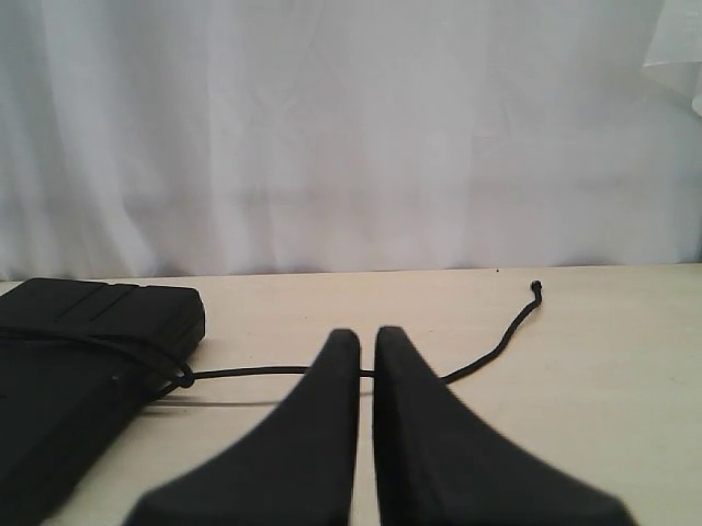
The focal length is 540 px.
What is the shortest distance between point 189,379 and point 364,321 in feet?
0.69

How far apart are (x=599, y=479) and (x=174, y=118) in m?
0.59

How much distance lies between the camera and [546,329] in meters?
0.58

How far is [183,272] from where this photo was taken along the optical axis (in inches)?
30.21

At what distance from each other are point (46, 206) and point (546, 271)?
67.6cm

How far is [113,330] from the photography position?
1.552 feet

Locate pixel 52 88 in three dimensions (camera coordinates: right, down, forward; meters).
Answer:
(-0.366, -0.189, 0.672)

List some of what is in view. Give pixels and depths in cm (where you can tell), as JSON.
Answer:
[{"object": "case", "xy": [67, 372], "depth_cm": 43.2}, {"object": "cord", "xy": [498, 349]}]

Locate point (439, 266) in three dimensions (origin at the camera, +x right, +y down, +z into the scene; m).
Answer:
(0.124, 0.035, 0.747)

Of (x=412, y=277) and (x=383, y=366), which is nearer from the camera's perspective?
(x=383, y=366)

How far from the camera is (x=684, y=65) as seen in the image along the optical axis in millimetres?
629

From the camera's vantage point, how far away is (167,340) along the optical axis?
0.49m

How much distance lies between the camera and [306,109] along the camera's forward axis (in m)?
0.67

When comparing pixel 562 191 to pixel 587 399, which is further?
pixel 562 191

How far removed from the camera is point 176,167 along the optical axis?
2.319ft

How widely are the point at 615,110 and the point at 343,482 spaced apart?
0.70 metres

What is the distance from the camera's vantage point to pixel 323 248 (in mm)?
744
